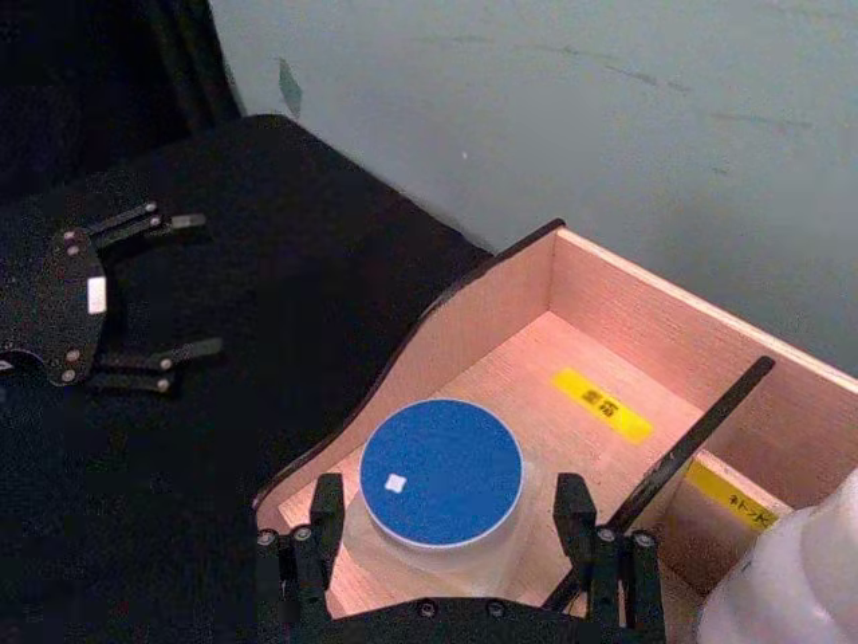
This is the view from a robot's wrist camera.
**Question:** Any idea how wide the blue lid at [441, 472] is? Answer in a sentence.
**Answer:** The physical width of the blue lid at [441, 472] comes out to 0.051 metres.

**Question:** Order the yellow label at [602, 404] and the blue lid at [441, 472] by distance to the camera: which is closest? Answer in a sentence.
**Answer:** Of the yellow label at [602, 404] and the blue lid at [441, 472], the camera is closer to the blue lid.

